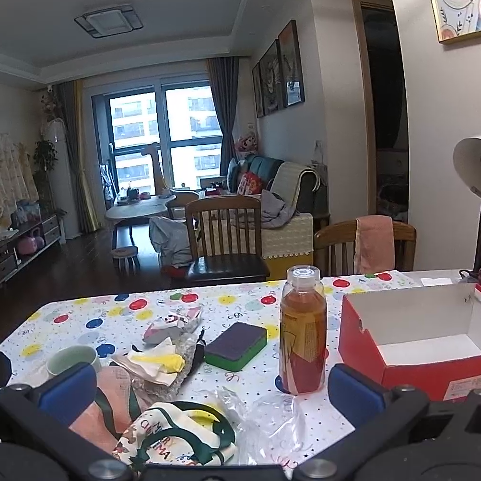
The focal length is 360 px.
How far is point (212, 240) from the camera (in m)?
2.096
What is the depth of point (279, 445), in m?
0.404
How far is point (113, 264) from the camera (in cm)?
351.2
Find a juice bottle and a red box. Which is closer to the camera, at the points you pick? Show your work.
Juice bottle: at (302, 303), depth ~ 44.1 cm
Red box: at (449, 340), depth ~ 54.2 cm
Depths: 44.1 < 54.2
Closer: juice bottle
